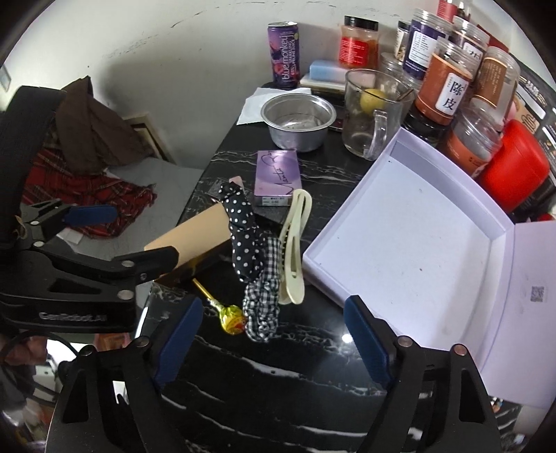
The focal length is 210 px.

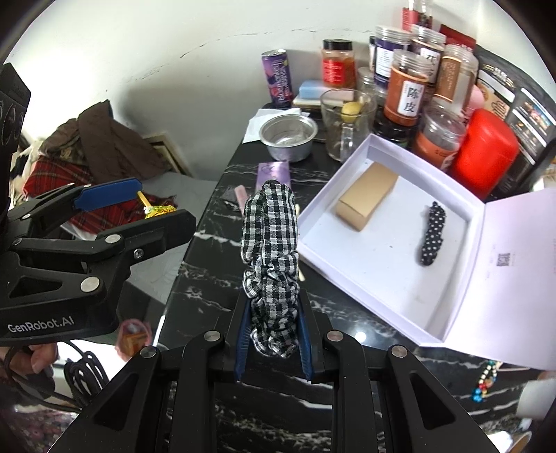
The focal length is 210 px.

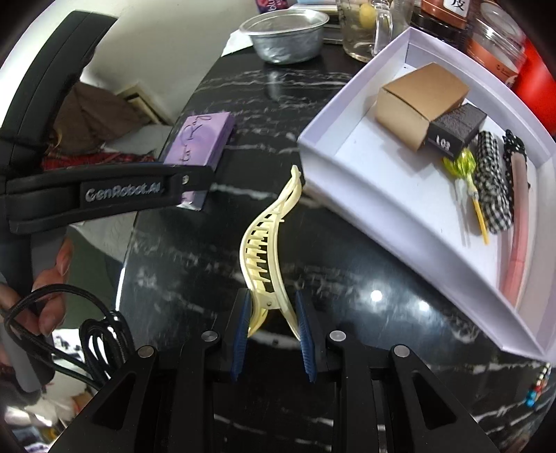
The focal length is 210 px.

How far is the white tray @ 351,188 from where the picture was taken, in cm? From the viewpoint of this photo, the white tray @ 351,188 is 10 centimetres away.
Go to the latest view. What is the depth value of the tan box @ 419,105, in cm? The tan box @ 419,105 has a depth from the camera of 10 centimetres.
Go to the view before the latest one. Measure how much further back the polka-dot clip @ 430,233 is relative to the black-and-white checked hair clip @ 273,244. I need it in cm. The depth gap between the black-and-white checked hair clip @ 273,244 and the farther polka-dot clip @ 430,233 is 14 centimetres.
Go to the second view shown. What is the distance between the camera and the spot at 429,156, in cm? In camera coordinates, the spot at 429,156 has a depth of 26 centimetres.
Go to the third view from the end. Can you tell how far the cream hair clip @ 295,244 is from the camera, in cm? The camera sees the cream hair clip @ 295,244 at a depth of 21 centimetres.
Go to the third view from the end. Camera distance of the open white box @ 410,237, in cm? Seen from the camera, the open white box @ 410,237 lies at a depth of 21 centimetres.
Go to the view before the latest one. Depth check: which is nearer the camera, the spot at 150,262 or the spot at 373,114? Of the spot at 150,262 and the spot at 373,114, the camera is closer to the spot at 373,114.
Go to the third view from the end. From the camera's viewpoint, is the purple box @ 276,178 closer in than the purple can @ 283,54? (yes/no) yes
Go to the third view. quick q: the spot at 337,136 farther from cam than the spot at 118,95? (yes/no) no
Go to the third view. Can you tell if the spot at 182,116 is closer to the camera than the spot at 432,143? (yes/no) no
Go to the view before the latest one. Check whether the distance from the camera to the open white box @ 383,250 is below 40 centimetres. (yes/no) yes
